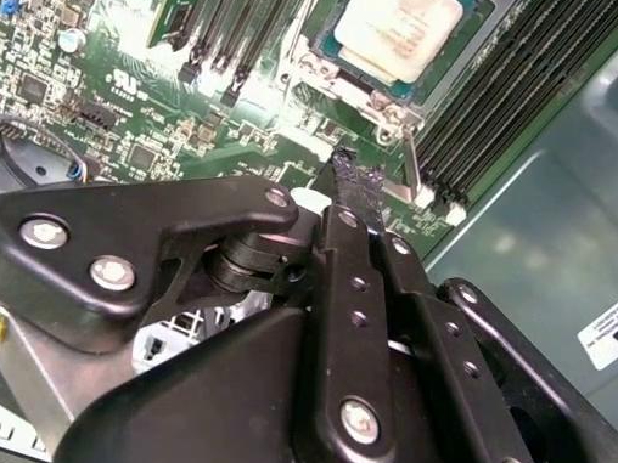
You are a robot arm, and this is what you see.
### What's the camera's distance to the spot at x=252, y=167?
24.9cm

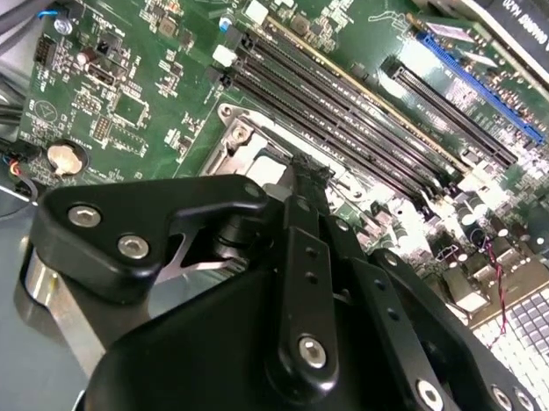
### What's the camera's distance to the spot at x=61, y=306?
7.1cm

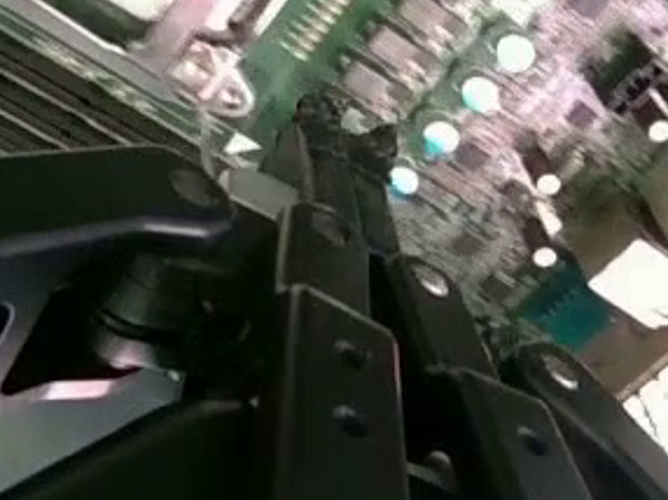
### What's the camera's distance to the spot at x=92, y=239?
9.6cm

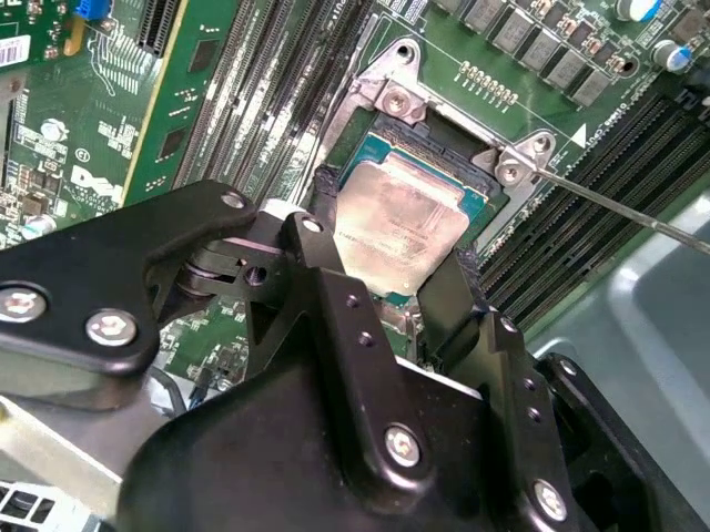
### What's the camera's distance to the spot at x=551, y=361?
11.5cm

